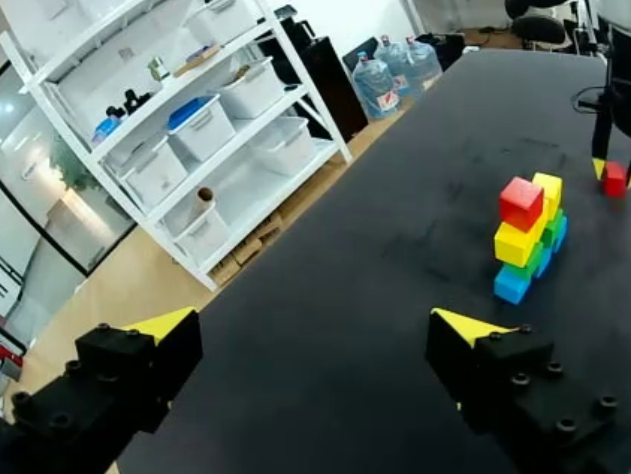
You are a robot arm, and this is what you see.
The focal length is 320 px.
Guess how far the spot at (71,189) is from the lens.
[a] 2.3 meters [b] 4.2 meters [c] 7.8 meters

[a] 2.3 meters

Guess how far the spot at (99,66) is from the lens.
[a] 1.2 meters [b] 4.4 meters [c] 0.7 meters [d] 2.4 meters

[a] 1.2 meters

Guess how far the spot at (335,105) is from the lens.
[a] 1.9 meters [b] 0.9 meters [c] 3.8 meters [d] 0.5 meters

[a] 1.9 meters

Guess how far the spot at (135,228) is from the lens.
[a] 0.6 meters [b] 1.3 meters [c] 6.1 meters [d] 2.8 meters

[d] 2.8 meters

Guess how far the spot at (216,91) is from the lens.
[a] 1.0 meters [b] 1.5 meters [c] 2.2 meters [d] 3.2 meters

[b] 1.5 meters

